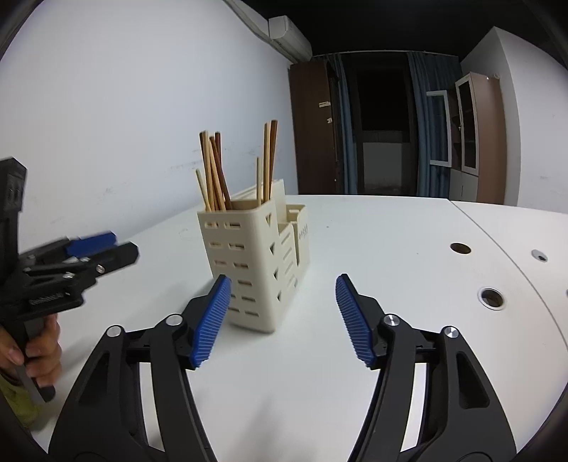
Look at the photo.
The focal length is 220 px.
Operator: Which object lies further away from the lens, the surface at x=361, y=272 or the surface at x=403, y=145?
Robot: Looks like the surface at x=403, y=145.
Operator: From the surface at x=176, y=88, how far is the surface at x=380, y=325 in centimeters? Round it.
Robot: 122 cm or so.
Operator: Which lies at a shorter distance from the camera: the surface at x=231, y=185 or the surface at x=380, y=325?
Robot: The surface at x=380, y=325 is in front.
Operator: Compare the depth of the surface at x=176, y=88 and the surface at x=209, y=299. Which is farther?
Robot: The farther one is the surface at x=176, y=88.
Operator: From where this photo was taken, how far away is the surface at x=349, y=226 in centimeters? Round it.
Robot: The surface at x=349, y=226 sits about 58 cm away.
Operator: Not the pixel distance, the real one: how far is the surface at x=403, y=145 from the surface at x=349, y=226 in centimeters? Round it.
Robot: approx 321 cm
